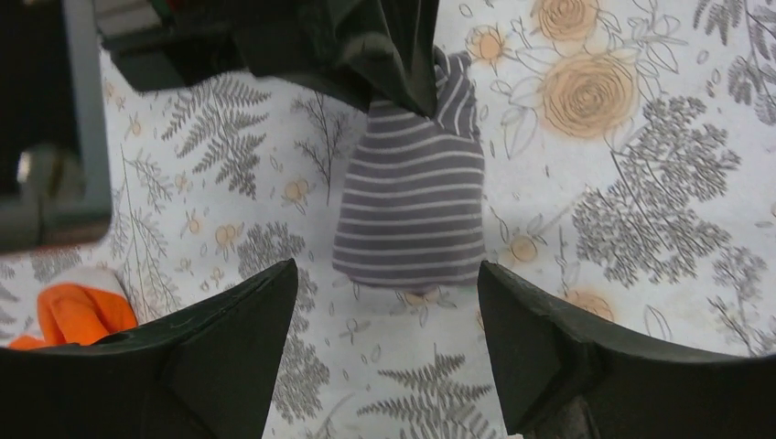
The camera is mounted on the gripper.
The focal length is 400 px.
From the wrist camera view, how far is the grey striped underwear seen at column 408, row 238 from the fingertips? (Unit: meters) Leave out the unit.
0.035
